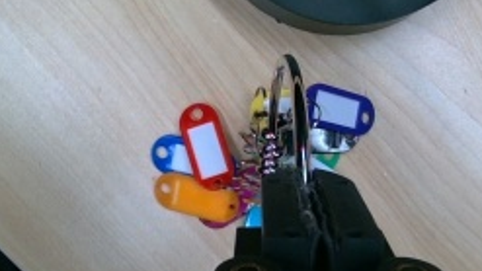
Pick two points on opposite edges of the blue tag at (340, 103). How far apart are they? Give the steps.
Actual span ≈ 2.2 cm
Opposite edges: (335, 129), (343, 89)
Span in the image = √((343 − 335)² + (129 − 89)²) = 41 px
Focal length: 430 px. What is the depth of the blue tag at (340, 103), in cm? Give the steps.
Depth = focal length × actual span ÷ span in the image = 430 × 2.2 ÷ 41 = 23.1 cm
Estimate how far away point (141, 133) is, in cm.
23.2
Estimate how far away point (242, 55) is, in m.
0.226
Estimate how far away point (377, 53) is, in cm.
22.8
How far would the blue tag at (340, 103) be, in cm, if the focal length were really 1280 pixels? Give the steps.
Depth = focal length × actual span ÷ span in the image = 1280 × 2.2 ÷ 41 = 68.7 cm
